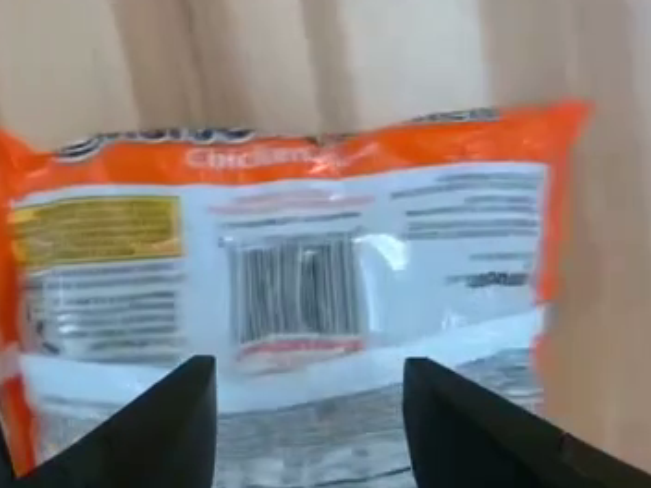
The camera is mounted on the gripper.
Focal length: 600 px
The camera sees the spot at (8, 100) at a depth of 12 cm.
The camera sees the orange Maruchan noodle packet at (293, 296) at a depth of 13 cm.
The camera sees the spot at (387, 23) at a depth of 13 cm.
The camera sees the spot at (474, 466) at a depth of 8 cm.
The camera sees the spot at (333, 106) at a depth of 13 cm.
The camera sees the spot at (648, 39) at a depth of 14 cm.
